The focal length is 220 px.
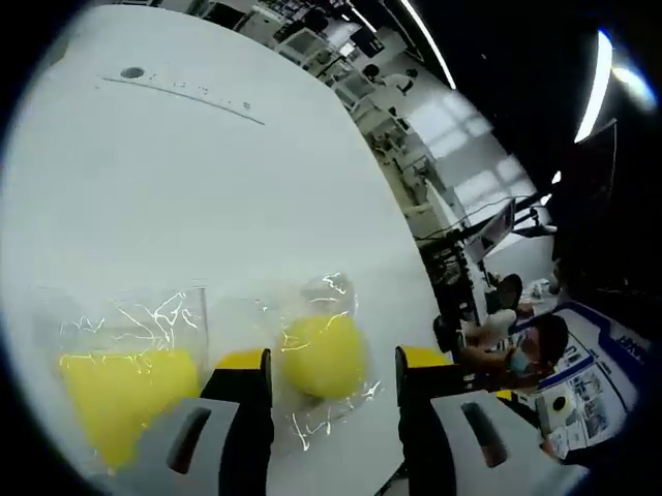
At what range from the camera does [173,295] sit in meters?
0.124

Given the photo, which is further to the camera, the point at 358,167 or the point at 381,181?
the point at 381,181

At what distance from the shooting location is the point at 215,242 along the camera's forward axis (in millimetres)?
169

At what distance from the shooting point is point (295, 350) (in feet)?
0.477

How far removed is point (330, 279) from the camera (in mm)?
261

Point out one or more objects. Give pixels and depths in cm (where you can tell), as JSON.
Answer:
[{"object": "clear plastic bag", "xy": [330, 413]}, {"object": "white counter", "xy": [207, 196], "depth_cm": 17.9}, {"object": "rounded yellow silicone block", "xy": [323, 355], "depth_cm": 15.3}]

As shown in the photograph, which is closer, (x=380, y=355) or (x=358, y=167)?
(x=380, y=355)

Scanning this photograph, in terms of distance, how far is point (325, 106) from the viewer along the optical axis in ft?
1.896

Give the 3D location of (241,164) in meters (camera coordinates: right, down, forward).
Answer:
(-0.110, -0.099, 0.229)

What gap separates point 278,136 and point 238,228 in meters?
0.200

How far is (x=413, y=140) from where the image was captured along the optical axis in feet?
13.661

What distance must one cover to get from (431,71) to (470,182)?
3245mm

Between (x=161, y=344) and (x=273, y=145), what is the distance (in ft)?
0.957

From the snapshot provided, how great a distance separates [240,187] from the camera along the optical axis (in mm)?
215

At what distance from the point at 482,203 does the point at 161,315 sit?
4.702 m

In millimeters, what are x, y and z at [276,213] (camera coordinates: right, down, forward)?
(-66, -40, 241)

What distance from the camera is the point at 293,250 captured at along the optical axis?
0.775 ft

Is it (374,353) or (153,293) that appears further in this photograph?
(374,353)
